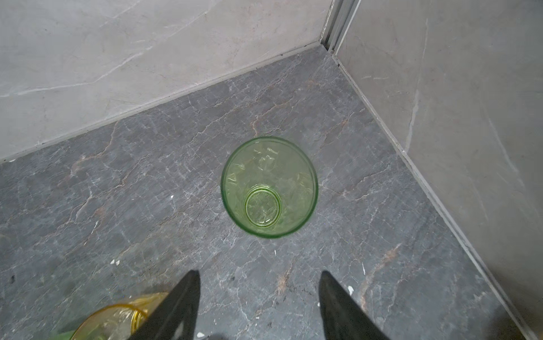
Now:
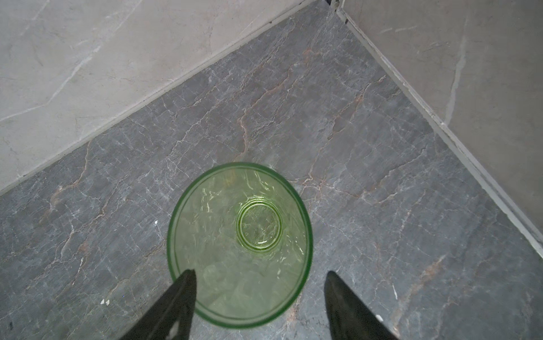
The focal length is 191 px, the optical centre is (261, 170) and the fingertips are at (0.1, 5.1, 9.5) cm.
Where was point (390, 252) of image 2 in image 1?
[361, 238]
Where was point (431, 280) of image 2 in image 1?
[390, 261]
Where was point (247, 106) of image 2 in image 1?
[259, 114]
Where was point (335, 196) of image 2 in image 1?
[323, 192]
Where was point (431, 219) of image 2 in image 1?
[392, 216]
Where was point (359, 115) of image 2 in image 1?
[344, 133]
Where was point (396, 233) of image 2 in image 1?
[367, 224]
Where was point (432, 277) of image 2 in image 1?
[391, 259]
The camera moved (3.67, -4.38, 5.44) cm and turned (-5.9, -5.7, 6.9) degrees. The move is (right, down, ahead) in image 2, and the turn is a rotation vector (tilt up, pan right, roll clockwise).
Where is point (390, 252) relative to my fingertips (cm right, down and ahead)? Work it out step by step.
Same point in image 1: (361, 238)
Lens distortion: small
Corrected for the turn = (361, 238) rotated by (5.9, 5.7, -6.9) degrees = (390, 206)
Shift in y = 206 - 252 = -46 px
Pixels from centre = 206 - 170 = 36 px
Depth = (focal length * move down - pixels from centre * move ahead) / shift = (191 * (-4.38) - 36 * 5.44) / (-46) = (-836.58 - 195.84) / (-46) = -1032.42 / (-46) = 22.4 cm
Right of the camera ~ 15.2 cm
Down from the camera ~ 9.0 cm
Offset = (right, down, depth) - fingertips = (15.2, 9.0, 22.4) - (0.1, 5.1, 9.5) = (15.1, 3.9, 12.9) cm
If I closed now, would that point be between the fingertips? no
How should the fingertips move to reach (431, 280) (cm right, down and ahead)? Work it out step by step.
Same point in image 1: (390, 261)
Lens distortion: small
Corrected for the turn = (390, 261) rotated by (5.9, 5.7, -6.9) degrees = (423, 226)
Shift in y = 226 - 280 = -54 px
Pixels from centre = 226 - 170 = 56 px
Depth = (focal length * move down - pixels from centre * move ahead) / shift = (191 * (-4.38) - 56 * 5.44) / (-54) = (-836.58 - 304.64) / (-54) = -1141.22 / (-54) = 21.1 cm
Right of the camera ~ 18.9 cm
Down from the camera ~ 11.3 cm
Offset = (right, down, depth) - fingertips = (18.9, 11.3, 21.1) - (0.1, 5.1, 9.5) = (18.8, 6.2, 11.6) cm
If I closed now, would that point be between the fingertips? no
